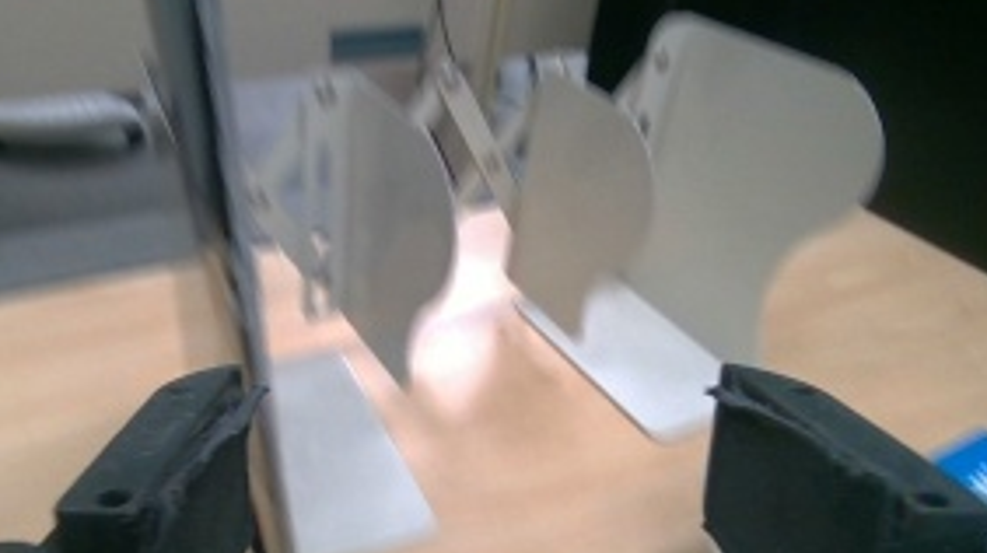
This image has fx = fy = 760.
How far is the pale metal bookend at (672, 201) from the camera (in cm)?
41.6
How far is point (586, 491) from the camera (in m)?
0.372
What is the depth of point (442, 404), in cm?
41.0
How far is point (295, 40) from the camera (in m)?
1.496
